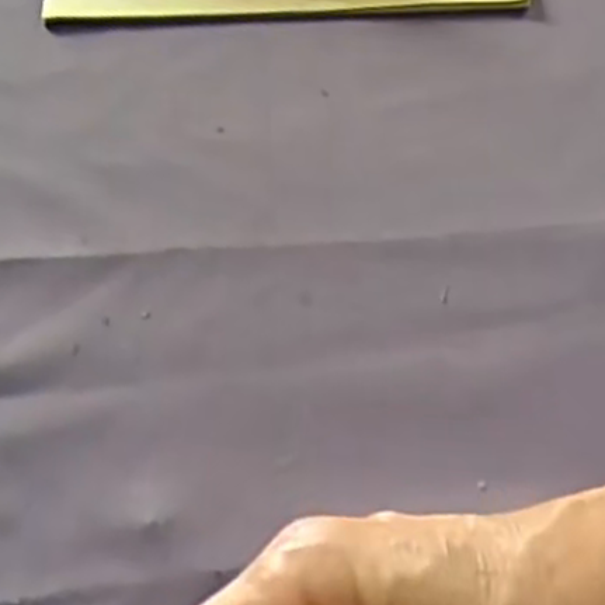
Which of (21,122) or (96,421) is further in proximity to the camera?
(21,122)

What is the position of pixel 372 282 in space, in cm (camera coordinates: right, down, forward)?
(2.5, -0.7, 39.2)

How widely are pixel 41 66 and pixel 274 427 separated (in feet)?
0.65

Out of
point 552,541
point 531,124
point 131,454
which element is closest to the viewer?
point 552,541

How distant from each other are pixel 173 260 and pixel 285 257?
0.04m

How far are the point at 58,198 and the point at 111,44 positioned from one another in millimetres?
85

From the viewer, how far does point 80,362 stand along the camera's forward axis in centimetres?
38.8

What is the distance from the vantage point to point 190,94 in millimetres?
450

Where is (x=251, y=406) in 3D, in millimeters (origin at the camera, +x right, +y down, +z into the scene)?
(-16, 34, 369)

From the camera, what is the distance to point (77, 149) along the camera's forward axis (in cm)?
44.0

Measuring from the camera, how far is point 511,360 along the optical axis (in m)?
0.37

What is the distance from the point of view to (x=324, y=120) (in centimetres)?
44.0

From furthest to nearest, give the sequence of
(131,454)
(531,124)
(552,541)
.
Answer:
(531,124) > (131,454) > (552,541)

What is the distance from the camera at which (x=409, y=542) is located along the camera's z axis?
0.782ft

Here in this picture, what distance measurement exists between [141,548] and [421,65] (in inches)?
8.80

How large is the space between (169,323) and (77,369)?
34mm

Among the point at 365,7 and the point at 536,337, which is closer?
the point at 536,337

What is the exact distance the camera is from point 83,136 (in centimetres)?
44.4

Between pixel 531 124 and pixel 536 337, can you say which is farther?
pixel 531 124

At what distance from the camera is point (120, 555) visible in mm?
345

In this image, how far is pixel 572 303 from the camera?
1.263 feet

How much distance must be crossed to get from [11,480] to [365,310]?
0.13 meters

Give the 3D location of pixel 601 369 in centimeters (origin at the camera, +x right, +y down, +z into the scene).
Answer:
(9.9, 2.2, 37.0)
